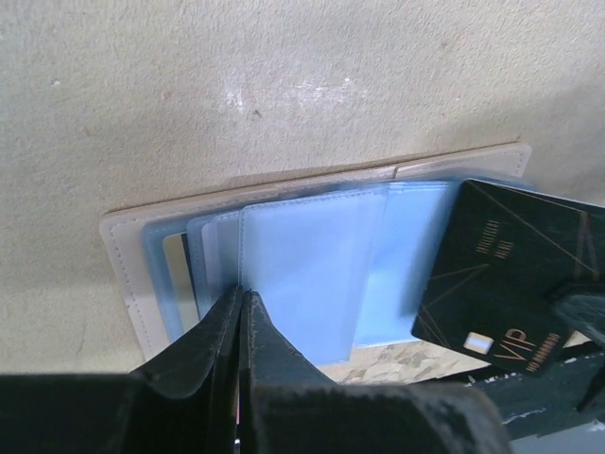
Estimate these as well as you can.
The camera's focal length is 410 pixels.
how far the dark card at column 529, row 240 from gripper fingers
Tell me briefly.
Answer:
My estimate: 104 millimeters.
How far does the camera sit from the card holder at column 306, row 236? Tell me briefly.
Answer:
I'd say 148 millimeters.
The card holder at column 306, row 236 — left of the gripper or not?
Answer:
nope
